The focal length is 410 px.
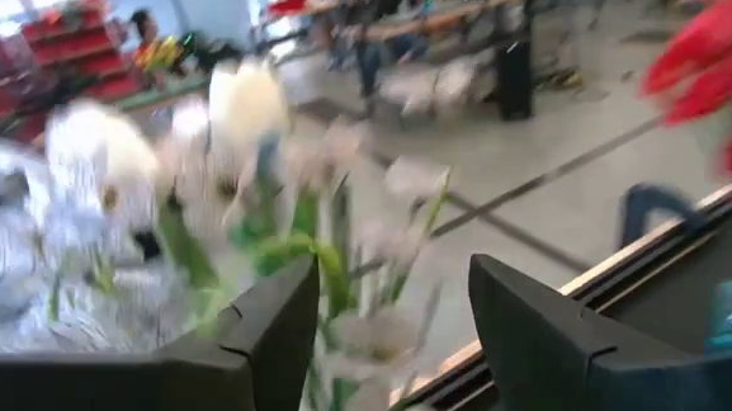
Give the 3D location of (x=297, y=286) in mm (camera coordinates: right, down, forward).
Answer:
(-14, 16, 82)

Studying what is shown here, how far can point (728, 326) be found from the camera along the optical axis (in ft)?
0.94

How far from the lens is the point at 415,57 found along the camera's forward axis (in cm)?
374.2

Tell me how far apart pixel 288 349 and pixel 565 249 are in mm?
2001

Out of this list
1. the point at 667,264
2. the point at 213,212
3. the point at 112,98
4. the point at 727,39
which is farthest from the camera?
the point at 112,98

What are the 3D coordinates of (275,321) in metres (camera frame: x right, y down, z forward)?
(-0.015, 0.019, 0.068)

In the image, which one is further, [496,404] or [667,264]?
[667,264]

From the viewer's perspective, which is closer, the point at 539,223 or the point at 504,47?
the point at 539,223

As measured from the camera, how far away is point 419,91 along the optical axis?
12.325ft

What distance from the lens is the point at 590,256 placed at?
69.39 inches

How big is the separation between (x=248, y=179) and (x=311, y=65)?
5501 millimetres

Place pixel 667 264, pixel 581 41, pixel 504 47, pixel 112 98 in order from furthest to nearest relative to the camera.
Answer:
pixel 581 41, pixel 504 47, pixel 112 98, pixel 667 264

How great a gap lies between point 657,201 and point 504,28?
140.88 inches

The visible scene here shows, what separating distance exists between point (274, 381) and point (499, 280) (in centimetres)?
5.0

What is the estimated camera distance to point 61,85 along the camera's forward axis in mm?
2609

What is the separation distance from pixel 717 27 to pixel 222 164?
0.22 meters

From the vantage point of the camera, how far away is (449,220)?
2.27 metres

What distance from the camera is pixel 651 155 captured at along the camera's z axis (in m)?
2.38

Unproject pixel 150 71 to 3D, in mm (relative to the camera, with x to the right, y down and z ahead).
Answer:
(-1411, -875, 2652)

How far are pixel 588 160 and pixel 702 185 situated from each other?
1.915 feet

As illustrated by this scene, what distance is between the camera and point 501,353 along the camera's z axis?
8.7 centimetres

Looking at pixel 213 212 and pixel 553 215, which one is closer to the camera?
pixel 213 212

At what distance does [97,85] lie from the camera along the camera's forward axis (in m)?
2.68
